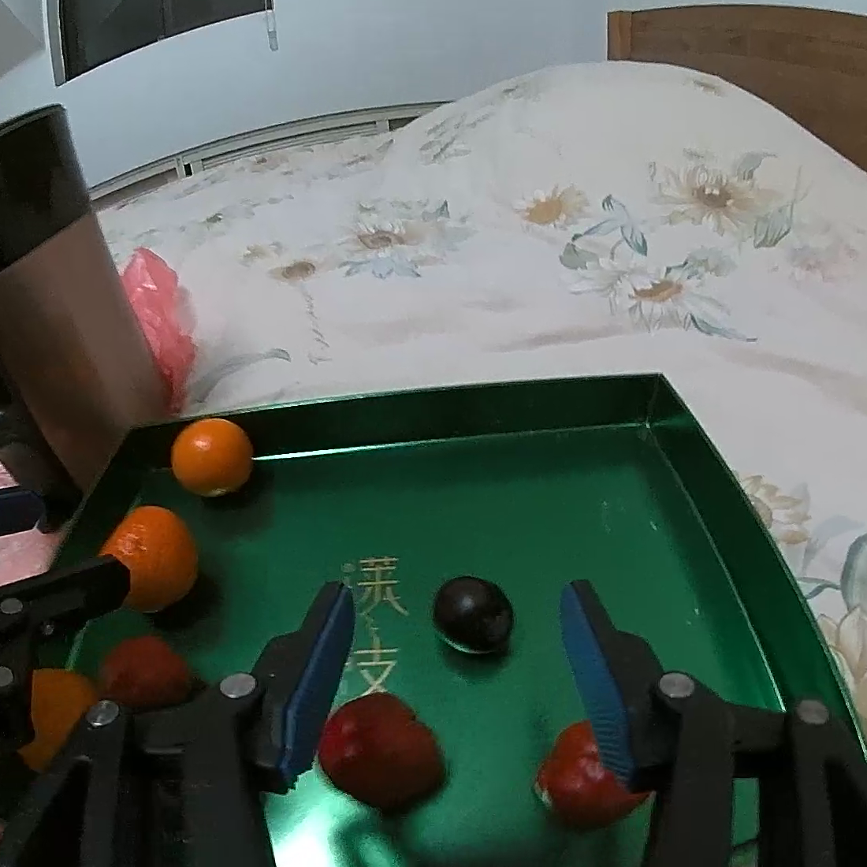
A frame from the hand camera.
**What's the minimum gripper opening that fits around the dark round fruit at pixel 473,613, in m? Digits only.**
0.028

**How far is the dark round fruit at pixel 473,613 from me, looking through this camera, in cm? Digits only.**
14.8

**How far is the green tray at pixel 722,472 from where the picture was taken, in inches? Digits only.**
7.2

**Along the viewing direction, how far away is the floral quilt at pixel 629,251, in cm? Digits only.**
39.9

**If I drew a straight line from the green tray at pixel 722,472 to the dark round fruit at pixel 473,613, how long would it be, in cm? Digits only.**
12.1

